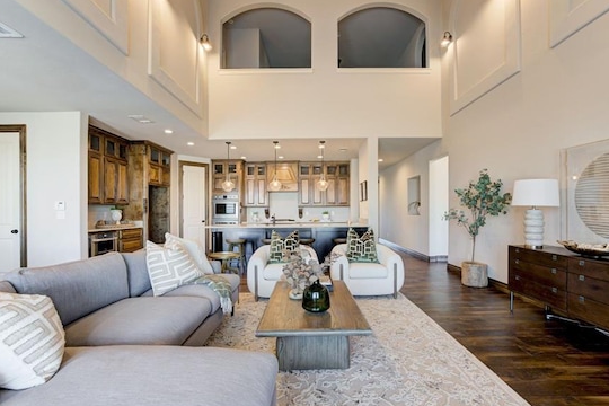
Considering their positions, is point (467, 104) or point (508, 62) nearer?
point (508, 62)

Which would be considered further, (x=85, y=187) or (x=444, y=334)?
(x=85, y=187)

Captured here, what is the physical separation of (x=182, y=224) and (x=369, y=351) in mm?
6027

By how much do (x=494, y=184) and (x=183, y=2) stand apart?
5477mm

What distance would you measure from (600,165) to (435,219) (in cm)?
390

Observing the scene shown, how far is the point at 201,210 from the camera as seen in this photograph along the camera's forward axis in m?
7.69

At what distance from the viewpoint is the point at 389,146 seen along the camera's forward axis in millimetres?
6677

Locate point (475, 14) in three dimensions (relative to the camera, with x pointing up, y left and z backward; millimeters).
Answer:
(3021, -2745, -4956)

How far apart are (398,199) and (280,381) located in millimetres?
7491

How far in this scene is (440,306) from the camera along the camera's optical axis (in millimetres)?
3608

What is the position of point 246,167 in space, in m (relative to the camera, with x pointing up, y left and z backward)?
(0.94, 1.57, -8.20)

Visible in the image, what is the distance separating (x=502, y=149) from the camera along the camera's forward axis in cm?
429

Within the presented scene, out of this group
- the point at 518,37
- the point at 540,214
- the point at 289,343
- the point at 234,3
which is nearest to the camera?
the point at 289,343

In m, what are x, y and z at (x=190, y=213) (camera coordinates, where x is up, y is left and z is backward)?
(-0.28, 2.85, -7.48)

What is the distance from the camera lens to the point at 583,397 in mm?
1836

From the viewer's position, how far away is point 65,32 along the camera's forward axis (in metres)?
2.44

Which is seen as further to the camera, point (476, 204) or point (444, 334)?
point (476, 204)

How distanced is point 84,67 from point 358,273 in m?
3.66

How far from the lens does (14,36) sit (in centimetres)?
240

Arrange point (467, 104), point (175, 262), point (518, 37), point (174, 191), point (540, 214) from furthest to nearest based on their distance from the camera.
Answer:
1. point (174, 191)
2. point (467, 104)
3. point (518, 37)
4. point (540, 214)
5. point (175, 262)

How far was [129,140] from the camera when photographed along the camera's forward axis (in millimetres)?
5941

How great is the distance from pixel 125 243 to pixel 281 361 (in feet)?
14.3

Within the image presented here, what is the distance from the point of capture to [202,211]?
25.3 feet
